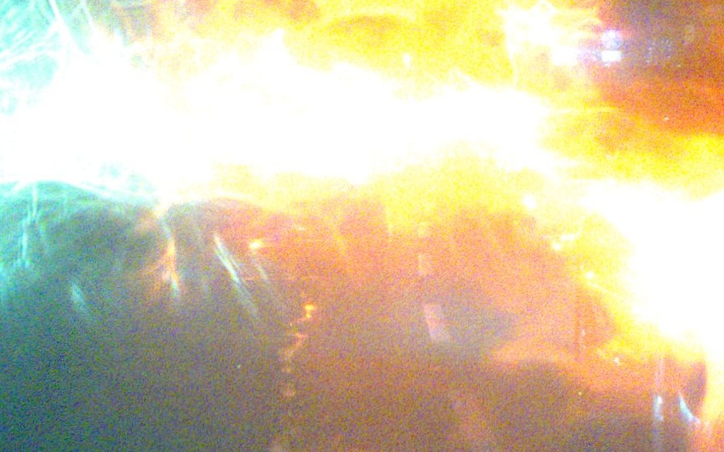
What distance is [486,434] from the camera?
41.3 feet

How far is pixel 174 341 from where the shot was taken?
16.6 meters

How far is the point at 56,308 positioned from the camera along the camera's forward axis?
1879 cm

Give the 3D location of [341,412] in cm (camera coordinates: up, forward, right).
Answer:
(-86, 1354, -10)

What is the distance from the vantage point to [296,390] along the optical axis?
14.9 metres

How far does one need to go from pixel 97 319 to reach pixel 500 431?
235 inches

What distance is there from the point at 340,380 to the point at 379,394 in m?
0.71

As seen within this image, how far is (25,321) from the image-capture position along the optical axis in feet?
59.5

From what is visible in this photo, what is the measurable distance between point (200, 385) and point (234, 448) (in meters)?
2.61

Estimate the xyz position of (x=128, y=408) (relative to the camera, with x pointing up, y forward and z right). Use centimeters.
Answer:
(-83, 1341, -107)

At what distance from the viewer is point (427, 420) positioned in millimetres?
13173

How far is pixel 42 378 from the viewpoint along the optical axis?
575 inches

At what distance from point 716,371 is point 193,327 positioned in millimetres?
9541

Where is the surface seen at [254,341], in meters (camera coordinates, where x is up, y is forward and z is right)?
(-0.67, 17.00, -0.63)

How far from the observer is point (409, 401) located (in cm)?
1390

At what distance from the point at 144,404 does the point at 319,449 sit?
1.33 meters

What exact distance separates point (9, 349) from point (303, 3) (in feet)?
159

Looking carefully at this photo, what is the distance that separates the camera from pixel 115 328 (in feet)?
59.9
